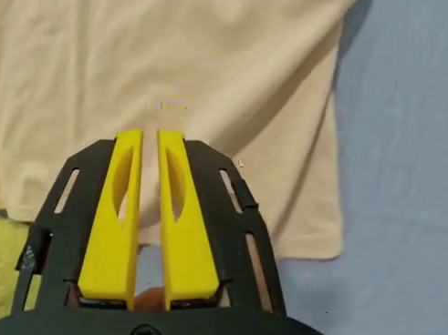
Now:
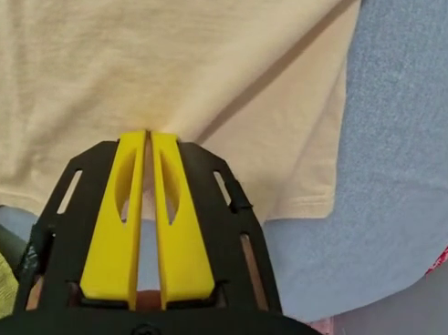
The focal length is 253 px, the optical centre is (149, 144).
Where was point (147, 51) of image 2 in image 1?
[169, 99]
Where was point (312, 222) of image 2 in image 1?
[322, 264]
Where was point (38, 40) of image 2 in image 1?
[94, 89]
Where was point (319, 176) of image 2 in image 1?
[322, 212]
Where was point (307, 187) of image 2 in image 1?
[312, 224]
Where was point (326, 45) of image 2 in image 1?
[310, 87]
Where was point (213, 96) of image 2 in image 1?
[219, 135]
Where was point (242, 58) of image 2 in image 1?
[240, 104]
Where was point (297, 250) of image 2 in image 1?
[310, 298]
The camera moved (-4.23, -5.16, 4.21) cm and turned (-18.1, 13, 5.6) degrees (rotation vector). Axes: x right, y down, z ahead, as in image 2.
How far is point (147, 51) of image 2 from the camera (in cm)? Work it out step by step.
Match in image 1: (169, 99)
Lens distortion: small
Corrected for the turn = (169, 99) rotated by (18.1, -13, -5.6) degrees = (100, 8)
Parallax in x = 100 − 147 = -47 px
Pixels from centre = 100 − 149 = -49 px
Depth = (focal length × move right − pixels from centre × move ahead) / parallax = (253 × (-4.23) − (-49) × 4.21) / (-47) = (-1070.19 − (-206.29)) / (-47) = -863.9 / (-47) = 18.4 cm
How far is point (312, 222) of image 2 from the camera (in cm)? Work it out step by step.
Match in image 1: (322, 264)
Lens distortion: too large to triangulate
Depth ≈ 24.0 cm
